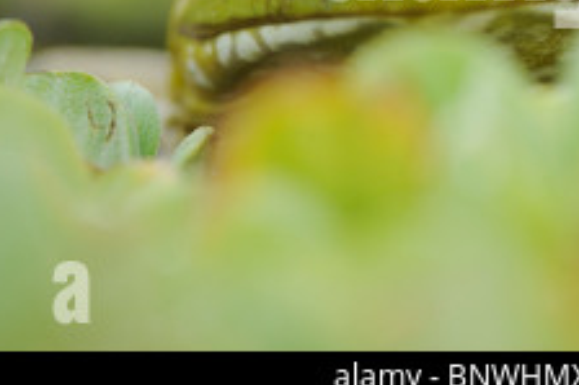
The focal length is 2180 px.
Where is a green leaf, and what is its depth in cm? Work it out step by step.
Location: (102, 114)
Edges: (27, 76), (156, 148)
Size in the image = sqrt((156 - 27)^2 + (148 - 76)^2) = 148 px
True size ≈ 1.4 cm
Distance = focal length * true size / size in the image = 2180 * 1.4 / 148 = 20.6 cm
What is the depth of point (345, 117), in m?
0.17
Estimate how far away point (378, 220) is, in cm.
17.0
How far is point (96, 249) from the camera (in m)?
0.17
